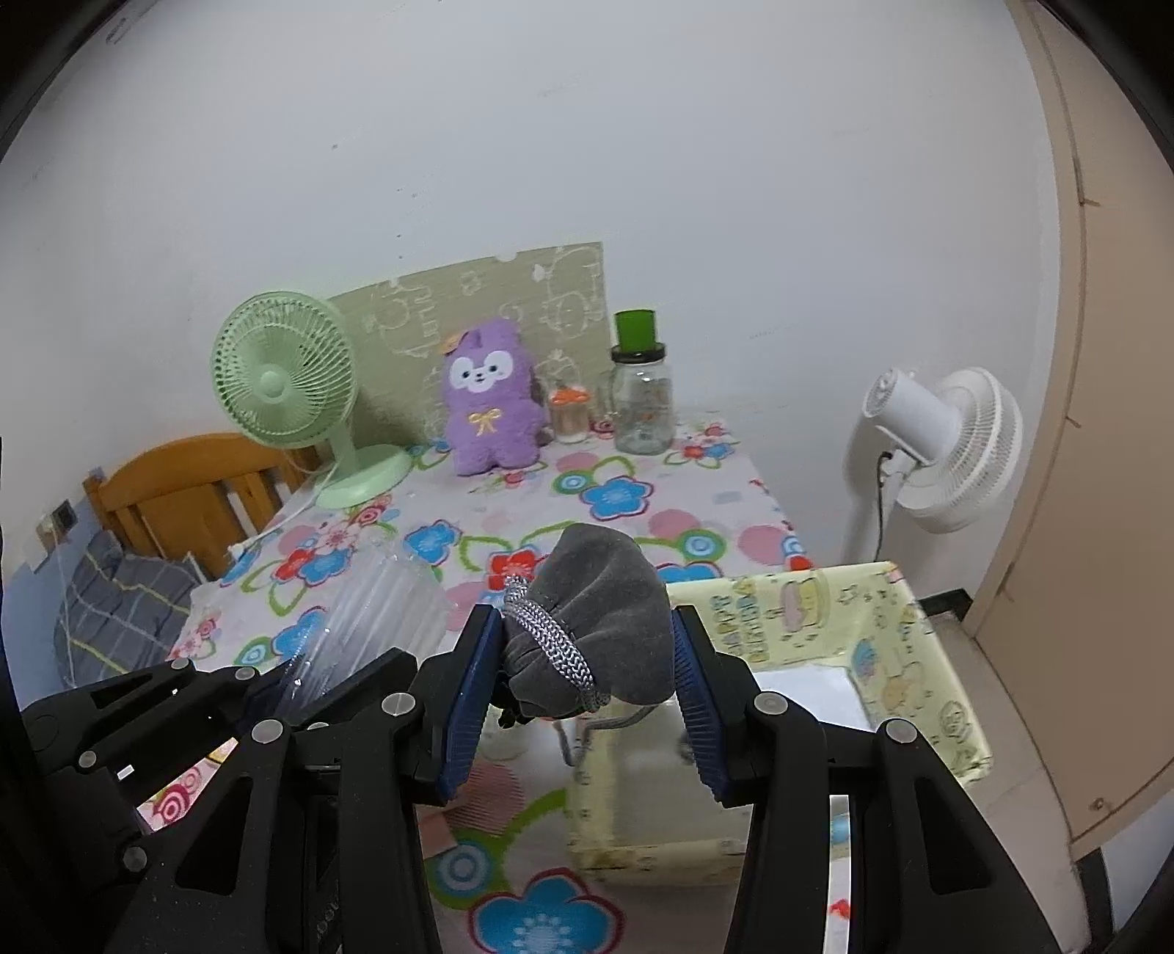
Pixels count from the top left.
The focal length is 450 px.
To back away from the white fan, should the gripper move toward the left or right side of the image?
=> left
Along the image's horizontal, which way should someone push the white fan to move it toward the purple plush toy, right or left?
=> left
